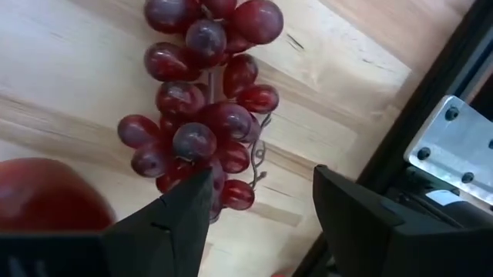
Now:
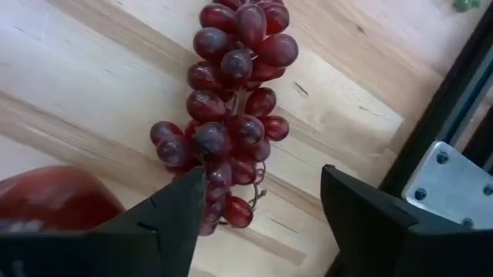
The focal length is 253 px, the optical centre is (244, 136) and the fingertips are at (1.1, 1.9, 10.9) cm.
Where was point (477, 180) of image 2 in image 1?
[486, 134]
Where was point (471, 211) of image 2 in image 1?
[475, 165]
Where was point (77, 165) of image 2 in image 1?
[41, 149]
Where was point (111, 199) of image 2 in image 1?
[88, 189]
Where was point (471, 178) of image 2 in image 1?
[480, 133]
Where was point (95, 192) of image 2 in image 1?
[71, 186]
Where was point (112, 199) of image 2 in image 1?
[89, 188]
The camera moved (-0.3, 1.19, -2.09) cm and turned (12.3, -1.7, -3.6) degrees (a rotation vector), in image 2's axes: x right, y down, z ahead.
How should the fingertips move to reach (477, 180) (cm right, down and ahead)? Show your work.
Match in image 1: (486, 134)
Lens distortion: small
With the camera's turn undone = (486, 134) rotated by (-12.3, 1.7, 3.6) degrees = (506, 206)
Disparity in x = 506 - 477 = 29 px
Pixels from centre = 506 - 244 = 262 px
Depth = (focal length × move right - pixels from centre × move ahead) / disparity = (253 × (-0.3) - 262 × (-2.09)) / 29 = (-75.9 - (-547.58)) / 29 = 471.68 / 29 = 16.3 cm
Right of the camera ≈ 15.3 cm
Down from the camera ≈ 2.9 cm
Offset = (right, down, depth) - fingertips = (15.3, 2.9, 16.3) - (1.1, 1.9, 10.9) = (14.2, 1.0, 5.4) cm
Between the fingers? no
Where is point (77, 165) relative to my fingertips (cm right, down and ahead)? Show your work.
Match in image 1: (41, 149)
Lens distortion: small
With the camera's turn undone = (41, 149) rotated by (-12.3, 1.7, 3.6) degrees = (45, 191)
Disparity in x = 45 - 77 = -32 px
Pixels from centre = 45 - 244 = -199 px
Depth = (focal length × move right - pixels from centre × move ahead) / disparity = (253 × (-0.3) - (-199) × (-2.09)) / (-32) = (-75.9 - 415.91) / (-32) = -491.81 / (-32) = 15.4 cm
Right of the camera = (x - centre x) × depth / focal length = (77 - 244) × 15.4 / 253 = -10.2 cm
Down from the camera = (y - centre y) × depth / focal length = (165 - 136) × 15.4 / 253 = 1.8 cm
Offset = (right, down, depth) - fingertips = (-10.2, 1.8, 15.4) - (1.1, 1.9, 10.9) = (-11.3, -0.1, 4.5) cm
Between the fingers? no
